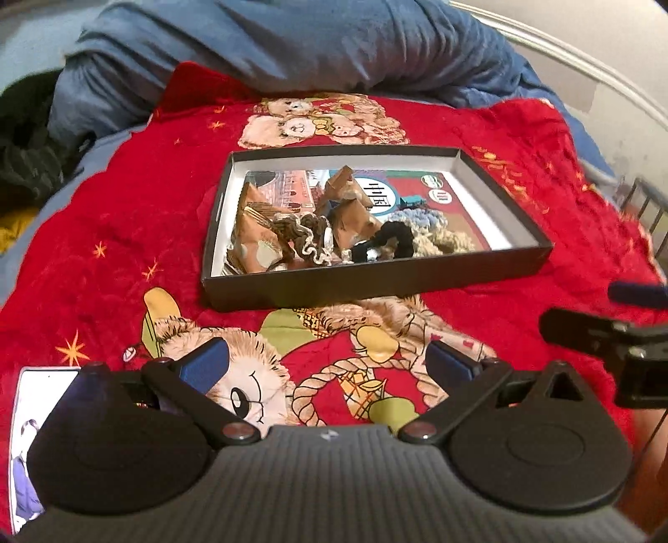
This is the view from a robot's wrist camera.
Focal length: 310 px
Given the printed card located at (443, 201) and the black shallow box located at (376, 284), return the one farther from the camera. The printed card, it's more distant.
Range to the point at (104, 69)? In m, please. Maybe 0.403 metres.
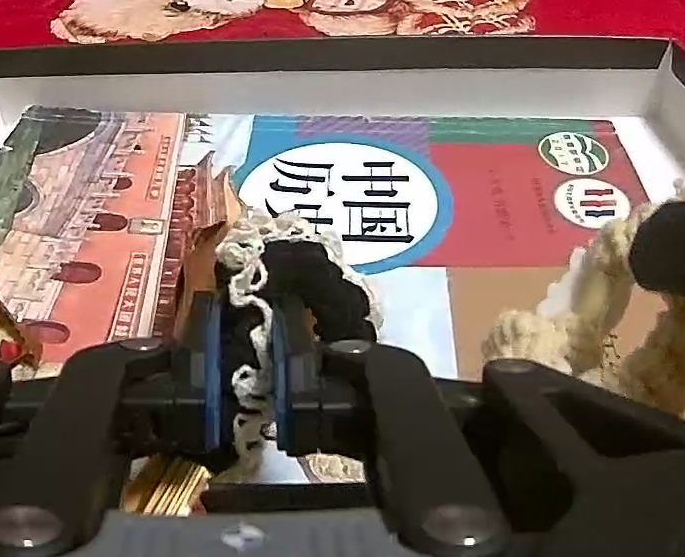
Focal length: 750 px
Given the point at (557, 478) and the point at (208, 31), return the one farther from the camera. The point at (208, 31), it's more distant.
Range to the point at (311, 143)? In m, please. Maybe 0.298 metres.
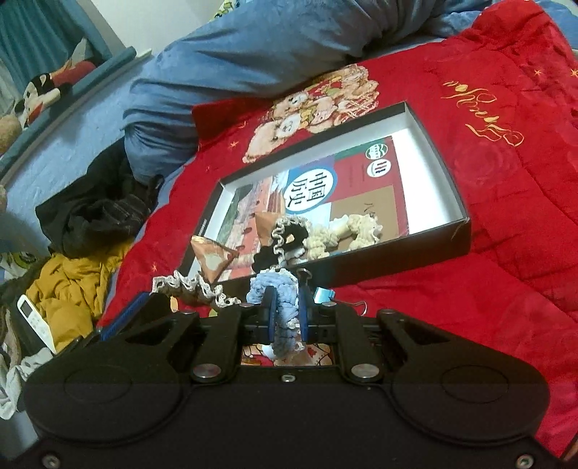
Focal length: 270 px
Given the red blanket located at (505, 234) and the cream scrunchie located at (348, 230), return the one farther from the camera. The cream scrunchie, it's more distant.
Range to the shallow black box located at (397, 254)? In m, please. Maybe 0.190 metres.
